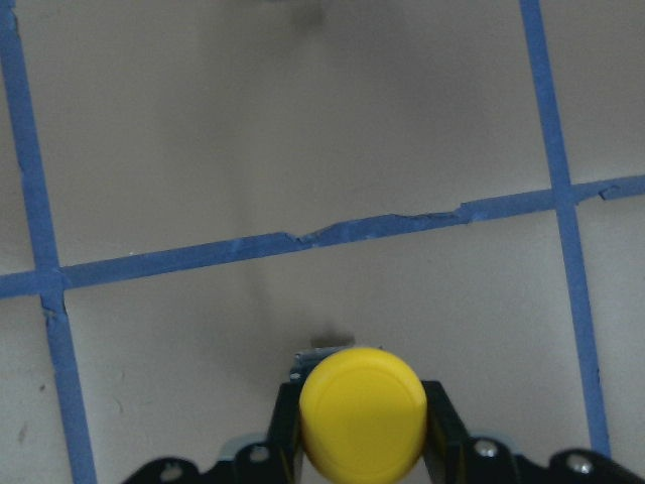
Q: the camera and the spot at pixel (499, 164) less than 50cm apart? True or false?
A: True.
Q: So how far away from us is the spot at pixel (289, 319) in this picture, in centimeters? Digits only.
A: 21.2
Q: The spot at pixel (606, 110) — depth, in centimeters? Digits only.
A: 22.5
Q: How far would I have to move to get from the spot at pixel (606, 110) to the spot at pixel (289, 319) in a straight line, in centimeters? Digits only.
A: 18.1
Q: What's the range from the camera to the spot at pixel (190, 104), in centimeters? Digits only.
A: 20.7
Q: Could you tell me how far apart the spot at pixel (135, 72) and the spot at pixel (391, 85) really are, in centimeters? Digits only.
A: 11.4
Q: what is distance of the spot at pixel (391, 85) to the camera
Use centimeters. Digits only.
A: 21.5
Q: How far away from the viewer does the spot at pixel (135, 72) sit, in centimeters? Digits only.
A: 20.5
